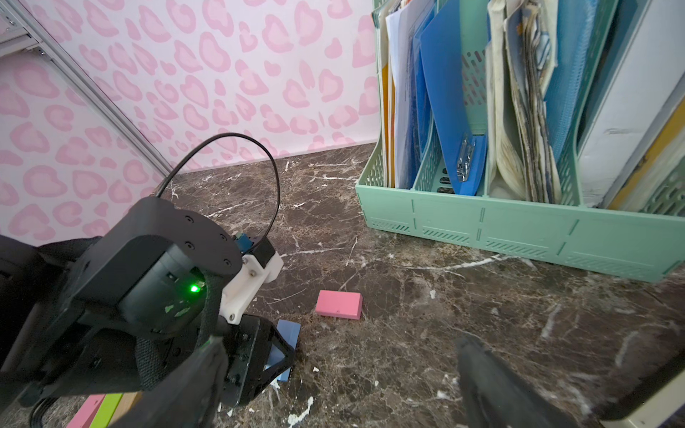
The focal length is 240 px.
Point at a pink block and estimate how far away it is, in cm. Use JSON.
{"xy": [339, 304], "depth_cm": 32.3}
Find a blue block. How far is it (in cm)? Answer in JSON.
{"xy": [289, 329], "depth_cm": 32.5}
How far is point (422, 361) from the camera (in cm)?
26.8
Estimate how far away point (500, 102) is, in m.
0.246
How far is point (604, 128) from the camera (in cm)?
24.2
